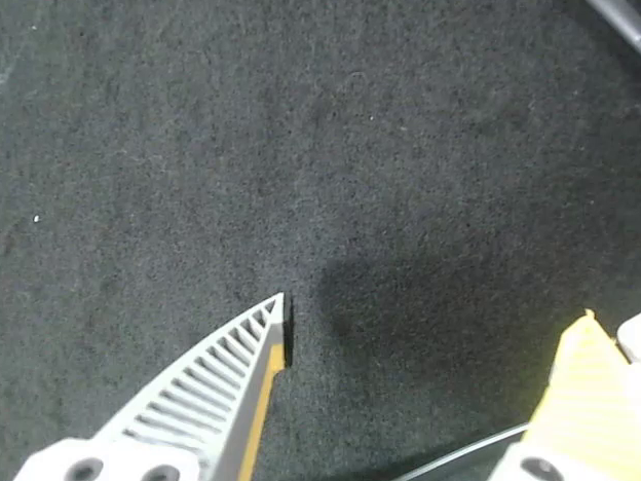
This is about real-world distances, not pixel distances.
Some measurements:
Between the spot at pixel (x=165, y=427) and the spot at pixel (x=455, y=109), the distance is 4.1 inches.
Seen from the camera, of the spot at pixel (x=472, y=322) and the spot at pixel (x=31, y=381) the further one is the spot at pixel (x=31, y=381).
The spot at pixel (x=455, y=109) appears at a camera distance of 5.1 inches.
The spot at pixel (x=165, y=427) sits 3.3 inches from the camera.
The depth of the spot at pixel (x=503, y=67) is 4.9 inches.
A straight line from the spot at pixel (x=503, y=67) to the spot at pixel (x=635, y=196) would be 1.8 inches long.
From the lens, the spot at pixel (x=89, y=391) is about 6.1 inches away.
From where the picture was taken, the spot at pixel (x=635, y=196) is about 4.7 inches away.
